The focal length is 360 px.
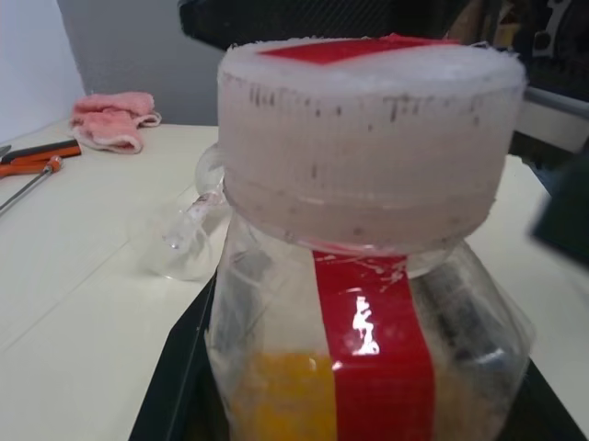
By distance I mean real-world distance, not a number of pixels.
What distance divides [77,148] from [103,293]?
35.2 cm

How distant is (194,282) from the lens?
277 millimetres

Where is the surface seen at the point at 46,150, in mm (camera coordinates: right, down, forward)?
(-350, -103, 506)

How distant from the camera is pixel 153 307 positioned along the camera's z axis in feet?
0.85

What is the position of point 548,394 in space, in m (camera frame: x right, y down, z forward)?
(0.045, 0.030, 0.064)

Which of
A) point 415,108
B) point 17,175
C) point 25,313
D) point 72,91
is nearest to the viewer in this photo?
point 415,108

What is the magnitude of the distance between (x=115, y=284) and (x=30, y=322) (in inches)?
2.29

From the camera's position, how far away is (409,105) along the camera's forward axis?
5.4 centimetres

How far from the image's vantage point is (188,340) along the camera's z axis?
0.07 m

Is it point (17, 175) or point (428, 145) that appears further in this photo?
point (17, 175)

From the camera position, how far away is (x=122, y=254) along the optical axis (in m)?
0.31

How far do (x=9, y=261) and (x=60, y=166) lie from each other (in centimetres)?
22.1

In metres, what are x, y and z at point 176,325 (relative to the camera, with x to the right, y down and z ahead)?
(-0.023, 0.020, 0.071)

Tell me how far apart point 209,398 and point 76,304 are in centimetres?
24.8

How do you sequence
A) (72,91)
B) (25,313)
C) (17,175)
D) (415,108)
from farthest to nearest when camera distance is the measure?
(72,91) → (17,175) → (25,313) → (415,108)

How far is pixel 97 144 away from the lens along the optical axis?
55.4 centimetres

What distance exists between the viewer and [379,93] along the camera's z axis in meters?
0.05

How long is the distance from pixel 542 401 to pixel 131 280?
279mm

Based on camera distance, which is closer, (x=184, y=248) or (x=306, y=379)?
(x=306, y=379)

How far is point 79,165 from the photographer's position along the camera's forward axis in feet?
1.63

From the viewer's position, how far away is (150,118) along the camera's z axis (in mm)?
656

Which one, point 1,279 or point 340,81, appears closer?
point 340,81
